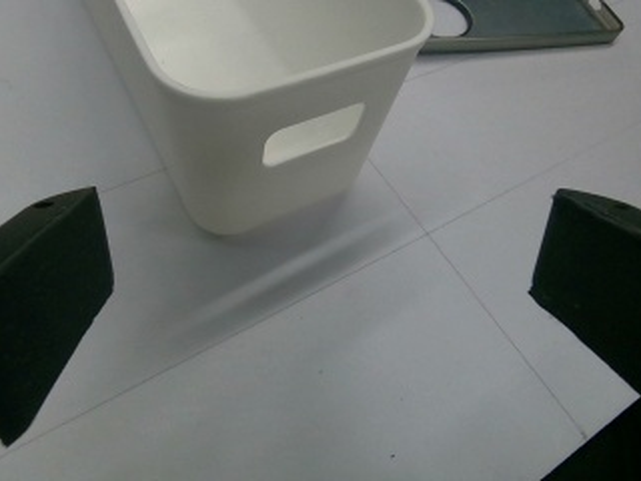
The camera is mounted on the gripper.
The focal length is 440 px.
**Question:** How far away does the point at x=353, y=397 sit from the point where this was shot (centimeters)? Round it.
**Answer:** 18 cm

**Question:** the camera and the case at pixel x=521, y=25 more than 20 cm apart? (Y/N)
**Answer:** Y

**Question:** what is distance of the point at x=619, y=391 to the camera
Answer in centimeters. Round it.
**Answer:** 20 cm

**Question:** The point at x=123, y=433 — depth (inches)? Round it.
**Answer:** 6 in

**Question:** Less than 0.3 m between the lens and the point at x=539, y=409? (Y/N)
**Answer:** Y

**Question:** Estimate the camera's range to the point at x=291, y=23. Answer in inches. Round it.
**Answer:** 9 in

